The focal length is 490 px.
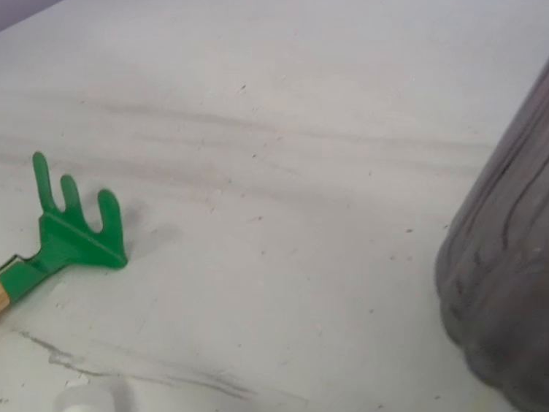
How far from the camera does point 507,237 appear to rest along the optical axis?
0.18m

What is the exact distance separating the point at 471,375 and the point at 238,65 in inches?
10.57

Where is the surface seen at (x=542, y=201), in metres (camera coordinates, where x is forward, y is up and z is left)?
(0.170, 0.001, -0.075)

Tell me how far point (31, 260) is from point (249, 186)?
0.13m

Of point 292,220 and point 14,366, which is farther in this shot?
point 292,220

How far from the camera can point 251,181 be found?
304 mm

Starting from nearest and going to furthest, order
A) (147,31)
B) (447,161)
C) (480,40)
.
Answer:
(447,161), (480,40), (147,31)

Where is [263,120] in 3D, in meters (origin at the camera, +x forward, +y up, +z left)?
(0.348, 0.055, 0.011)

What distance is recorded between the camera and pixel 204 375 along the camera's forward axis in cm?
21.4

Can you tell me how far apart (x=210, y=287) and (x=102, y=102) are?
0.653 feet

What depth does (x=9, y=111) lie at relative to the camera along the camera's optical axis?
36.9cm

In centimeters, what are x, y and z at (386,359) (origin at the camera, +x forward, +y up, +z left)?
(22.4, -6.0, -4.3)

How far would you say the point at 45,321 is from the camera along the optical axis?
229 millimetres

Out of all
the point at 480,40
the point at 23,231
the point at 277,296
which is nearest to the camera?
the point at 277,296

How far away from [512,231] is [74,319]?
18.5cm

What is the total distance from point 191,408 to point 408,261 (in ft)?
0.41

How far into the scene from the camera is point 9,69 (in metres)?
0.42

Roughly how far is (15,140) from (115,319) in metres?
0.19

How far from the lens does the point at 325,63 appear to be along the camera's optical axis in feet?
1.30

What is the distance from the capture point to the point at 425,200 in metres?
0.29

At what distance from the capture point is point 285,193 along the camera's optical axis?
297mm

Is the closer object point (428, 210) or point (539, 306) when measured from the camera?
point (539, 306)

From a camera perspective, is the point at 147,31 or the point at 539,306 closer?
the point at 539,306
